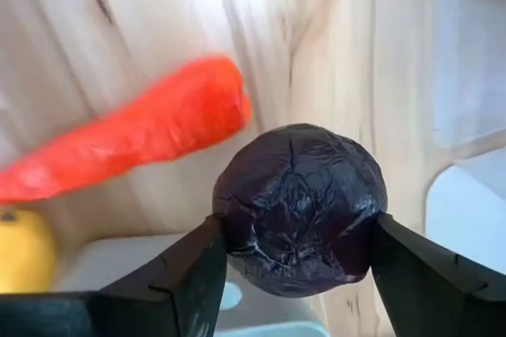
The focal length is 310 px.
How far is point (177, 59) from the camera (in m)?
0.15
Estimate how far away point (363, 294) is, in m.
0.26
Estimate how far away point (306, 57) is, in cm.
16.7
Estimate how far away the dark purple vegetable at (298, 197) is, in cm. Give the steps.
Real span ≈ 5.5 cm
Edges: (278, 128), (326, 289)
Apparent span = sqrt((326 - 278)^2 + (289 - 128)^2) = 168 px
Distance = focal length * real span / apparent span = 310 * 5.5 / 168 = 10.1 cm
